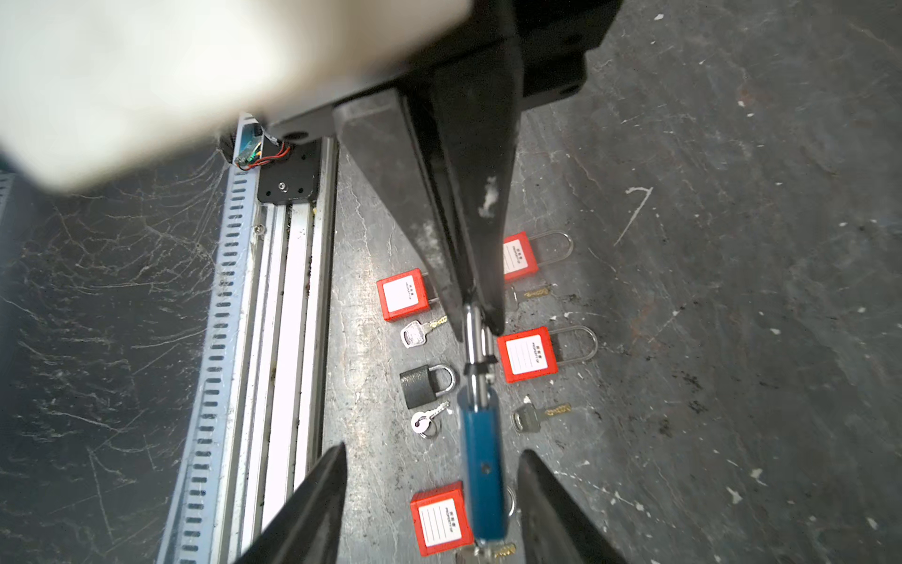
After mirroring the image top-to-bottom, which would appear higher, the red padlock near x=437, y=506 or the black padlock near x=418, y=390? the red padlock
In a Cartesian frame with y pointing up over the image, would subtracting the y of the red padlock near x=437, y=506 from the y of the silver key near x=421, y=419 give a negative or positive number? positive
